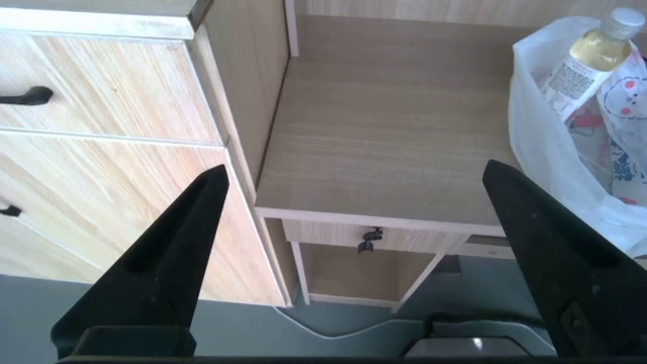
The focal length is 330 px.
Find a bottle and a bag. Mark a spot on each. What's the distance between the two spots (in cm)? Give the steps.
Bottle: at (601, 50), depth ≈ 41.1 cm
Bag: at (544, 150), depth ≈ 40.3 cm
Offset across the image ≈ 14.8 cm
Depth offset = 41.1 - 40.3 = 0.8 cm
Distance = √(offset across the image² + depth offset²) = √(14.8² + 0.8²) = 14.8 cm
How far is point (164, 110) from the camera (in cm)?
31.4
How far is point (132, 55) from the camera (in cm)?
26.3
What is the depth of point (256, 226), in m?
0.517
